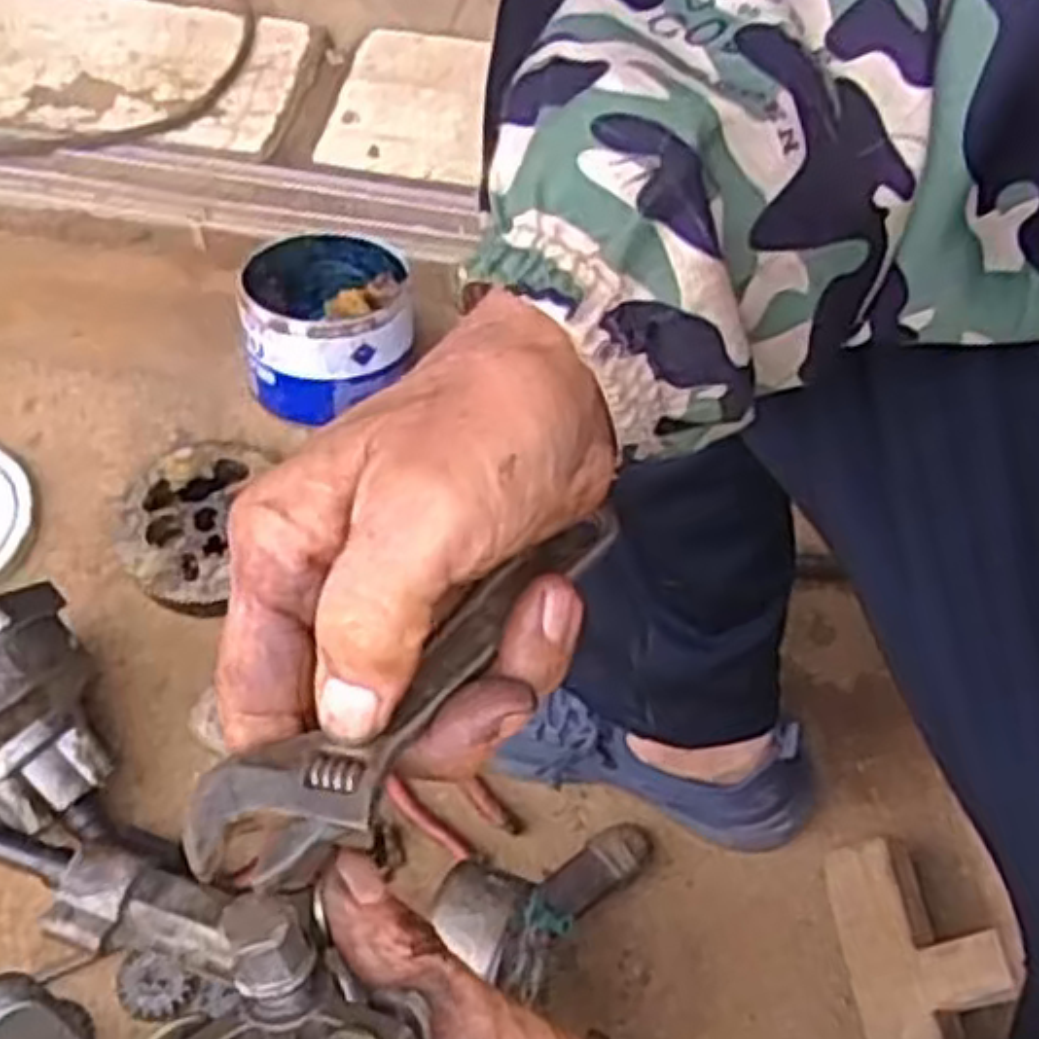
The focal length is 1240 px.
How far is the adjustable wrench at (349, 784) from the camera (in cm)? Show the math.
Edge pixels: (182, 840), (611, 539)
Actual size across the line of sight ≈ 12.9 cm
Size in pixels = √((611 − 182)² + (840 − 539)²) = 524 px
Depth = focal length × actual size / size in pixels = 1240 × 12.9 / 524 = 30.5 cm
